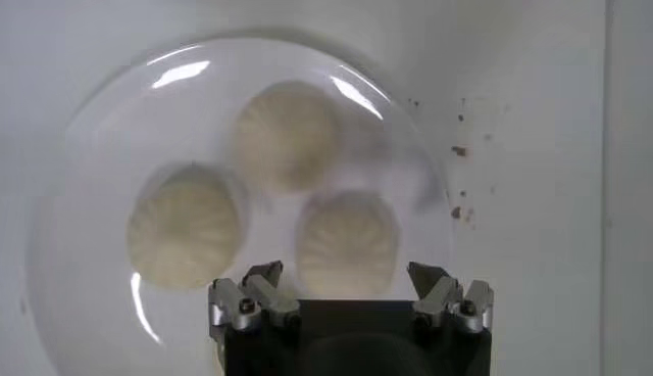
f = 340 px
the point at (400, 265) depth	274 mm
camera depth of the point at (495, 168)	294 mm
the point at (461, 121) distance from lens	290 mm
